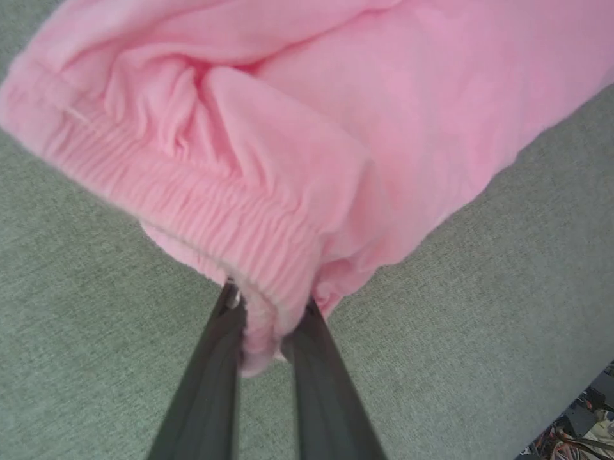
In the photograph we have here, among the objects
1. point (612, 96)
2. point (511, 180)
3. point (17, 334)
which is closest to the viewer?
point (17, 334)

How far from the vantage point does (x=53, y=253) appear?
0.12 metres

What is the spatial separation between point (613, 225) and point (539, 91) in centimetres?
11.0

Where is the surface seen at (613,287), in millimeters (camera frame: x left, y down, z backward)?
(-195, 37, -210)

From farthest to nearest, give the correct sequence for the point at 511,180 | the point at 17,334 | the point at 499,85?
the point at 511,180, the point at 499,85, the point at 17,334

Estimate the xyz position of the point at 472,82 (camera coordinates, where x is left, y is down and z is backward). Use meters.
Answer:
(-0.076, -0.068, -0.148)

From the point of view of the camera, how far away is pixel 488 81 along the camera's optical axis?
15.0 cm

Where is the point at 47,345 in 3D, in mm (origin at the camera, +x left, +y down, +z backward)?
(103, 46, -114)

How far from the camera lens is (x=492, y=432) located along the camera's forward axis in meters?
0.19

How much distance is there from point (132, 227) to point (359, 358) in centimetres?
11.9

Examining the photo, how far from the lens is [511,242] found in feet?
0.58

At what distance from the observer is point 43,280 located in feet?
0.37

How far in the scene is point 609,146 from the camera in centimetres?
20.2

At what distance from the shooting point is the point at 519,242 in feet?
0.59

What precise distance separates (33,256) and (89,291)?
0.03 meters

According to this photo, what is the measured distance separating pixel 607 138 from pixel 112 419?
0.31 meters

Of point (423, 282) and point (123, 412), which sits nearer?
point (123, 412)

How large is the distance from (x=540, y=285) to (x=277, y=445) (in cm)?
16.6

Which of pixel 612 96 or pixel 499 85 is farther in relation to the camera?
pixel 612 96

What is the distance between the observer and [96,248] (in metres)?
0.12

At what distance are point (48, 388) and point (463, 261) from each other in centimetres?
19.6

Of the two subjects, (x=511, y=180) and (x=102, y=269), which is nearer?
(x=102, y=269)

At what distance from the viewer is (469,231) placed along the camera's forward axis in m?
0.17
